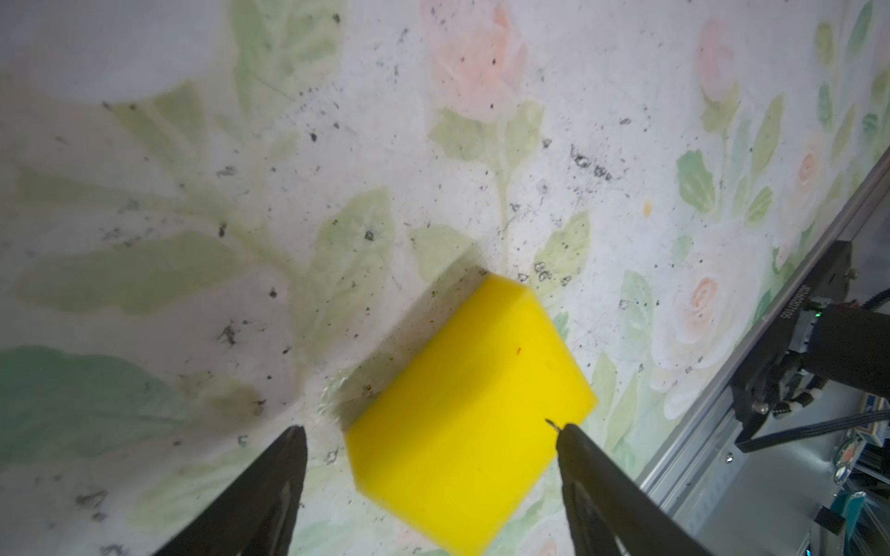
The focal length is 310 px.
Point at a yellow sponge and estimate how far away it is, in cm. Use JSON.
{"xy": [452, 445], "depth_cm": 11.1}
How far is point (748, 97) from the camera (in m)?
0.20
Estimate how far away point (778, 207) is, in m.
0.25
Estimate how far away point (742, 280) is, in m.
0.24
